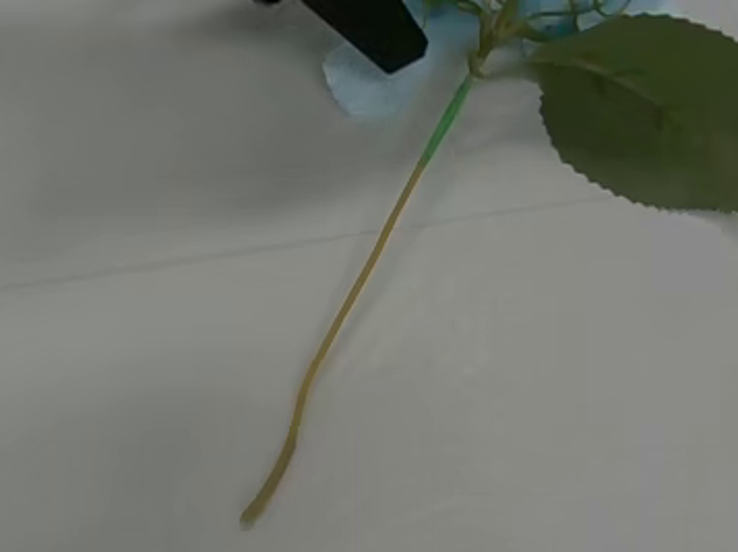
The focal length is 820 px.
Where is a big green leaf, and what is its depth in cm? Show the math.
Position in the image: (652, 112)
Endpoints: (642, 201), (656, 17)
Size in pixels = sqrt((656 - 642)^2 + (201 - 17)^2) = 185 px
True size: about 7.6 cm
Depth = focal length * true size / size in pixels = 820 * 7.6 / 185 = 33.7 cm
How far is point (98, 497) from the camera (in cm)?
32.2
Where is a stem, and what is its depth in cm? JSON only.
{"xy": [459, 98], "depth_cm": 37.5}
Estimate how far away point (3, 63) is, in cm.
40.8
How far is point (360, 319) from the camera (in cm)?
34.0
